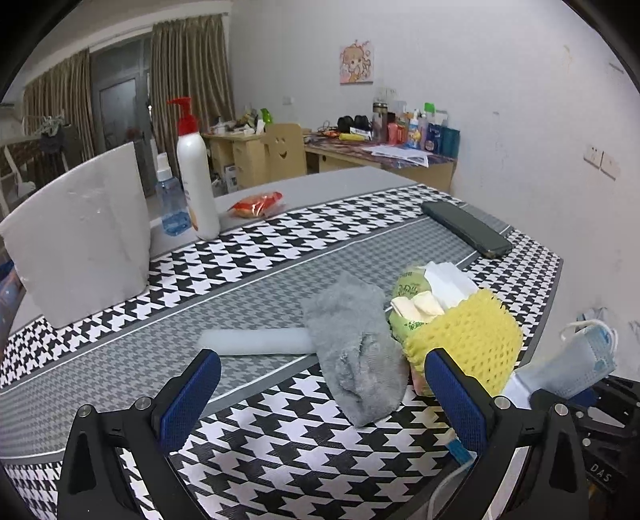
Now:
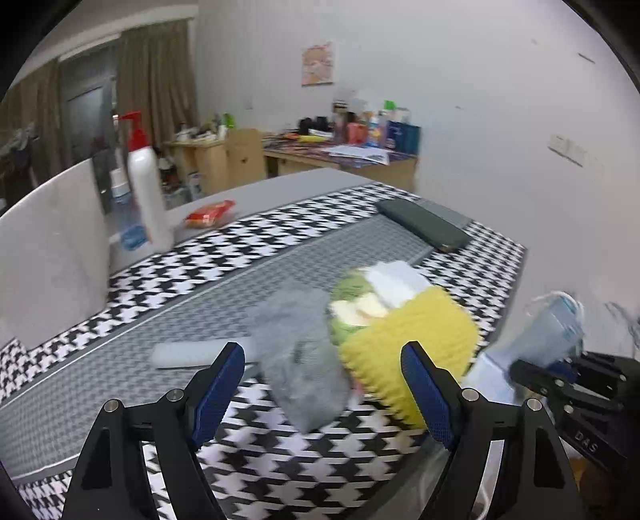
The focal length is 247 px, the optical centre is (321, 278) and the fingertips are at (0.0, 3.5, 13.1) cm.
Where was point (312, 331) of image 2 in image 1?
[370, 325]
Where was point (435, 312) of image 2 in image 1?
[485, 313]
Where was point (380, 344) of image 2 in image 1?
[441, 340]
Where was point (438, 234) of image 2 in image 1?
[482, 239]
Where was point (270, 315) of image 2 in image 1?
[326, 307]
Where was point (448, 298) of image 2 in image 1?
[495, 301]
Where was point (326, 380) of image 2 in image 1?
[385, 374]
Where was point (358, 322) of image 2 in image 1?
[416, 318]
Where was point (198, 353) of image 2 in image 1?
[250, 342]
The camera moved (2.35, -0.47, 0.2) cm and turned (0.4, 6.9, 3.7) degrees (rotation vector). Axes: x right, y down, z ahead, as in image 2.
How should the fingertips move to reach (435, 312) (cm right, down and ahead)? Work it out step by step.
Match in image 1: (485, 313)
Lens distortion: too large to triangulate
Estimated depth ≈ 16.3 cm
Right of the camera ≈ 8.2 cm
Down from the camera ≈ 2.4 cm
From the fingertips = (right, down, depth) − fingertips = (8.2, 2.4, 16.3) − (0.0, 3.5, 13.1) = (8.2, -1.1, 3.2) cm
Between the fingers? no
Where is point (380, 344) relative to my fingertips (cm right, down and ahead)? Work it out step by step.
Match in image 1: (441, 340)
Lens distortion: too large to triangulate
Estimated depth ≈ 13.3 cm
Right of the camera ≈ 3.3 cm
Down from the camera ≈ 3.7 cm
From the fingertips = (right, down, depth) − fingertips = (3.3, 3.7, 13.3) − (0.0, 3.5, 13.1) = (3.3, 0.2, 0.2) cm
Between the fingers? maybe
